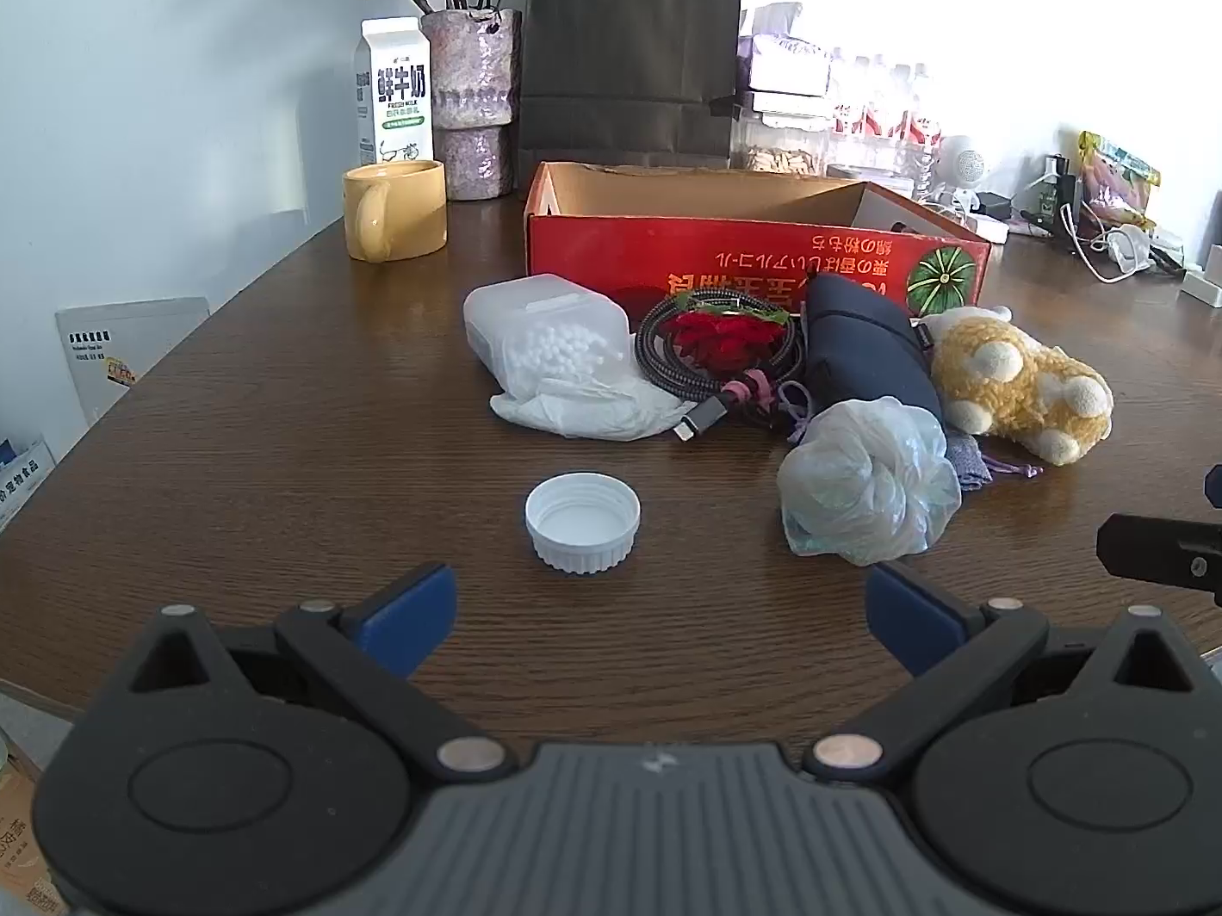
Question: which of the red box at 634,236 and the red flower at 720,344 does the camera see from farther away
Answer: red box

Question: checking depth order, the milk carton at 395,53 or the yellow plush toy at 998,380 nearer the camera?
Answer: yellow plush toy

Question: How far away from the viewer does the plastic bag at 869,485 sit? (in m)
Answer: 0.210

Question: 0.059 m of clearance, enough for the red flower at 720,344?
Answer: Yep

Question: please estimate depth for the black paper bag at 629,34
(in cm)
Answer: 66.9

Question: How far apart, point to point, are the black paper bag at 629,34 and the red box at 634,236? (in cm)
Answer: 44.0

